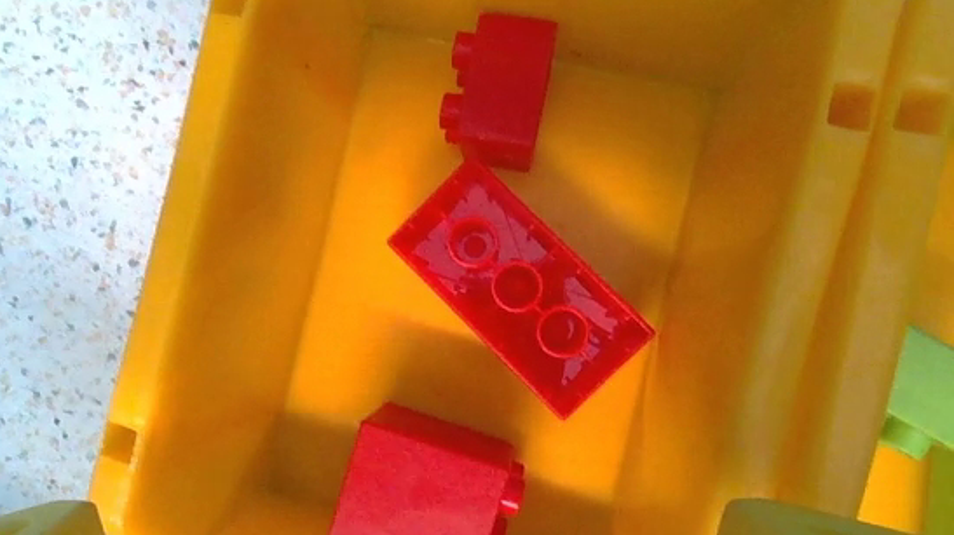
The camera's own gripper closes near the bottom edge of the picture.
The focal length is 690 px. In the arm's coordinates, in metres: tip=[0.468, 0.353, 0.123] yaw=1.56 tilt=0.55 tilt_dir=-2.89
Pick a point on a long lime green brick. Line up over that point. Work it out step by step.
Long lime green brick: pixel (921, 405)
Spot straight below the gripper: (456, 443)
Error right in the image ≈ 0.102 m
Error up in the image ≈ 0.011 m
Image right, in the arm's axes = (cos(yaw), sin(yaw)) = (cos(1.56), sin(1.56)) = (0.011, 1.000)
Image up, in the arm's axes = (-sin(yaw), cos(yaw)) = (-1.000, 0.011)
Move = error right × image right + error up × image up = 0.102 × (0.011, 1.000) + 0.011 × (-1.000, 0.011) = (-0.010, 0.102) m
New position = tip + move = (0.468, 0.353) + (-0.010, 0.102) = (0.458, 0.455) m
Length of the move = √((-0.010)² + 0.102²) = 0.102 m
Lined up before the move (within 0.02 m)? 0.102 ≥ 0.02, so no
